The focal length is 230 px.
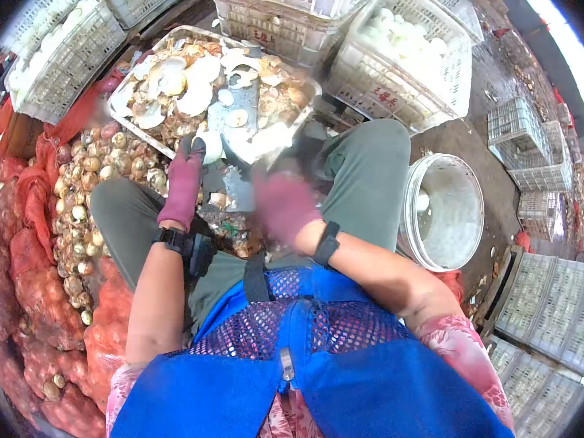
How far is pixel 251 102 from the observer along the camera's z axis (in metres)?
0.438

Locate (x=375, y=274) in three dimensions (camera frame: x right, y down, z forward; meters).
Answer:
(0.113, 0.075, 0.281)

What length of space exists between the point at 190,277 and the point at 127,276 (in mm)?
115

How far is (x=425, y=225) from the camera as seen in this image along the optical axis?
709mm

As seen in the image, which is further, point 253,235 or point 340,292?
point 253,235

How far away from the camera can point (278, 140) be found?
46.1cm

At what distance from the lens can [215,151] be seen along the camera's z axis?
42.7 cm

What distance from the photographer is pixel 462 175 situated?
508mm

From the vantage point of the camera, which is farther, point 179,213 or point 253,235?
point 253,235

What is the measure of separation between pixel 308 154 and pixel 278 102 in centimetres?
30.2

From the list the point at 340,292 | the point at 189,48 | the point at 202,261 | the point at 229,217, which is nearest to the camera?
the point at 340,292

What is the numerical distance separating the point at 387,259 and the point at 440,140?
89.2 centimetres

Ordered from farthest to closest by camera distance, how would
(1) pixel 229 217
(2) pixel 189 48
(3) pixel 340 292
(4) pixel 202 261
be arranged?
(1) pixel 229 217
(2) pixel 189 48
(4) pixel 202 261
(3) pixel 340 292

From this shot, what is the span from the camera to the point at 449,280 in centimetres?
77.7

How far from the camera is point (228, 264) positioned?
382 millimetres

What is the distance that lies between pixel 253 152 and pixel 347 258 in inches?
11.02

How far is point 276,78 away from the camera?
1.548 feet

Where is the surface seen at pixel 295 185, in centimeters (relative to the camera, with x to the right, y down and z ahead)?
(1.3, -11.0, 73.7)

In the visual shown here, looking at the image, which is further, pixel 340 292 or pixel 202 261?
pixel 202 261

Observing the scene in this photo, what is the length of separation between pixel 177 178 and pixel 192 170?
0.027 meters

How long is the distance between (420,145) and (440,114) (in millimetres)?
448

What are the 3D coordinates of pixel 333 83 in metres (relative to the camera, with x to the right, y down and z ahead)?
(0.122, -0.400, 0.567)

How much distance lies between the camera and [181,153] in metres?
0.352
